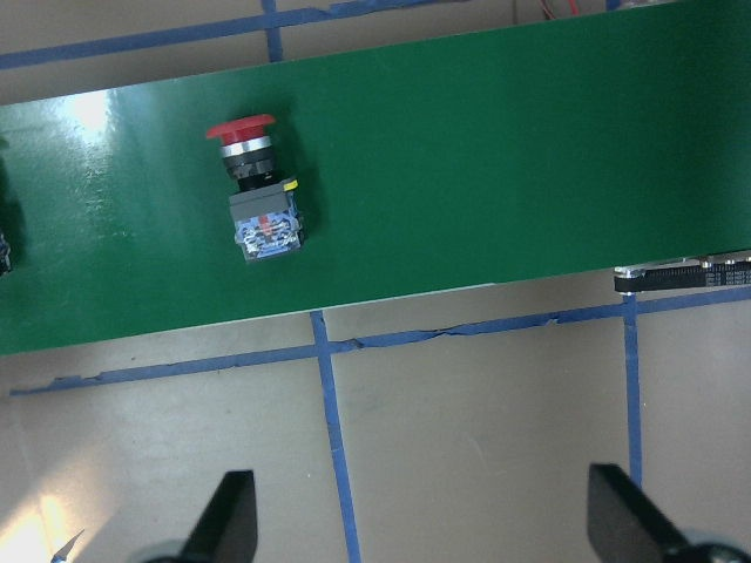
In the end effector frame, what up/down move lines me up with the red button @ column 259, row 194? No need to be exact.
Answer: up 4 inches
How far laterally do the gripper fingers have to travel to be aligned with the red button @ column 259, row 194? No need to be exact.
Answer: left 3 inches
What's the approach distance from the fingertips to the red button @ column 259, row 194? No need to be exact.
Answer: 7 inches
